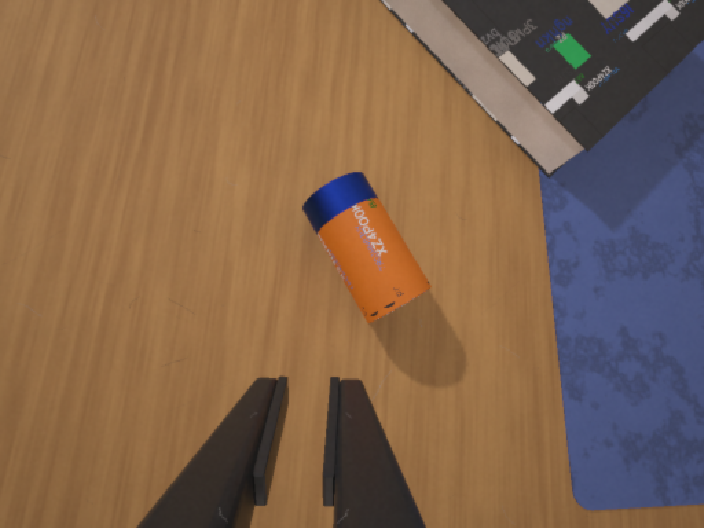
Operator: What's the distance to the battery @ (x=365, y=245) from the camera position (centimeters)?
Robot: Roughly 17.7 centimeters
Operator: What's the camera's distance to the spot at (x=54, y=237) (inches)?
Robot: Roughly 7.4 inches
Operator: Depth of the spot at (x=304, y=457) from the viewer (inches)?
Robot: Roughly 7.3 inches
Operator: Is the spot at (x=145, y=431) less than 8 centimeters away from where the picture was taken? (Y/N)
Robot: N
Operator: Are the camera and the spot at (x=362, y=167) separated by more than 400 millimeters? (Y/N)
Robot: N
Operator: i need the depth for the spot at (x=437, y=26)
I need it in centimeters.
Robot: Roughly 22.8 centimeters
